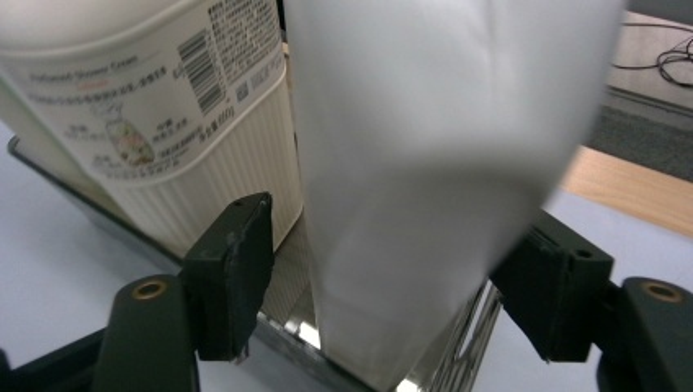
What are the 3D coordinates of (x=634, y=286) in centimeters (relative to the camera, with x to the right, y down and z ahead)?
(5.2, 1.7, 6.4)

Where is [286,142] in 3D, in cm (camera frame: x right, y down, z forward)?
(-3.2, -2.9, 19.3)

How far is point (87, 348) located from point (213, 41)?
0.321 feet

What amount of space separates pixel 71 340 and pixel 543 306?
25.1cm

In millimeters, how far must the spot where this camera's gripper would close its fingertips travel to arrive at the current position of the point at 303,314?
128

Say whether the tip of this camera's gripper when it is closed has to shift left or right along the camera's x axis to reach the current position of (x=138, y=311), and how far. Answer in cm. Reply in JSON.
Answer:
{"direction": "left", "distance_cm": 4.4}

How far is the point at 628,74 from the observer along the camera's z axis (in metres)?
1.38

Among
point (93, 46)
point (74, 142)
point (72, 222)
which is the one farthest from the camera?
point (72, 222)

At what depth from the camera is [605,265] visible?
0.07m

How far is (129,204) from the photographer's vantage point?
14.1 centimetres

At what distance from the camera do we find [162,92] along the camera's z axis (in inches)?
4.30

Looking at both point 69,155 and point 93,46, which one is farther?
point 69,155

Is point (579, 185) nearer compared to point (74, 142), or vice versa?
point (74, 142)

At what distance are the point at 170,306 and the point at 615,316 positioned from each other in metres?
0.08

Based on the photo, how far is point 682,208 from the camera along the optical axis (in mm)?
286

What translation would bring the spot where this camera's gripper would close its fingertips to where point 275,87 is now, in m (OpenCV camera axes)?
(-0.041, -0.056, 0.050)

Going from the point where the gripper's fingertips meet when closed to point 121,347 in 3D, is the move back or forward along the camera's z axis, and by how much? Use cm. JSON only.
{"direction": "back", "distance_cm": 6.0}

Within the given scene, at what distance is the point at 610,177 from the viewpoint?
11.92 inches

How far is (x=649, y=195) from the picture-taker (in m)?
0.29

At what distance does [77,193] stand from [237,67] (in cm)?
11.2

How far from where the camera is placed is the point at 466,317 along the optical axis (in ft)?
0.69

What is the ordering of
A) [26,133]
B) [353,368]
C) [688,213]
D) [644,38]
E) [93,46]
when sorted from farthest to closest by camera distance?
[644,38], [688,213], [26,133], [353,368], [93,46]

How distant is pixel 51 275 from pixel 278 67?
0.21 meters

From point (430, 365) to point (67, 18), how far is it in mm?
215

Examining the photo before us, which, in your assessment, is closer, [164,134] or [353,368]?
[164,134]

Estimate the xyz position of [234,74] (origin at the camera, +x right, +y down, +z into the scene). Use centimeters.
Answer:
(-4.2, -4.6, 13.5)

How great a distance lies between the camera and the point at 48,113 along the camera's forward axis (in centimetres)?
10.5
